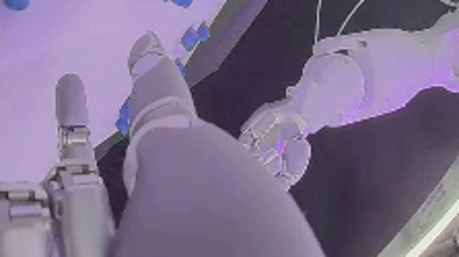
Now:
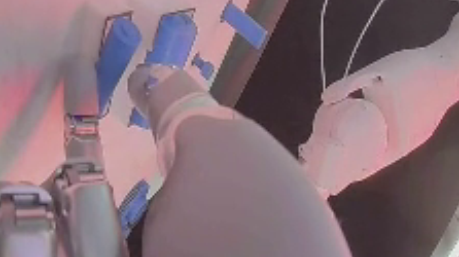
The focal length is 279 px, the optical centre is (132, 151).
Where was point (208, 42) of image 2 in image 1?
out of view
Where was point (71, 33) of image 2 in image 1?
out of view
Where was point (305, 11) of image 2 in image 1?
out of view
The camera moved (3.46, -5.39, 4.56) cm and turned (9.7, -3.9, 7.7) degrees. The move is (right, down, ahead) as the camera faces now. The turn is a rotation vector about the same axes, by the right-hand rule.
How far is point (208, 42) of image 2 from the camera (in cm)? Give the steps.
Match in image 1: out of view, so can't triangulate
Depth ≈ 25.8 cm
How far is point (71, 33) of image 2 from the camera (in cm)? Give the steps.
Match in image 1: out of view, so can't triangulate
Depth ≈ 11.8 cm
